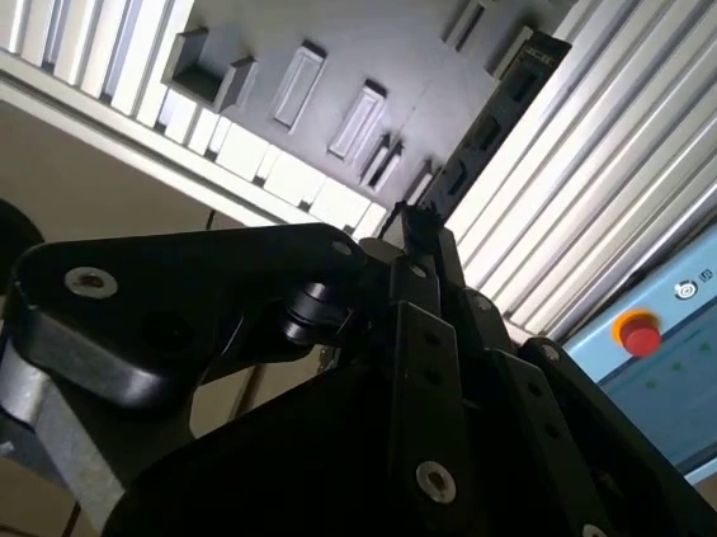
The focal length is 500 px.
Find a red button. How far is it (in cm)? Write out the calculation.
Location: (641, 339)
Opposite edges: (633, 319), (646, 354)
Apparent size = sqrt((646 - 633)**2 + (354 - 319)**2) = 37 px
Physical size ~ 3.0 cm
Distance = focal length * physical size / apparent size = 500 * 3.0 / 37 = 40.5 cm
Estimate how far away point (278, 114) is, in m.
0.345
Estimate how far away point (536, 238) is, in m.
0.405
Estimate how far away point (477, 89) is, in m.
0.342
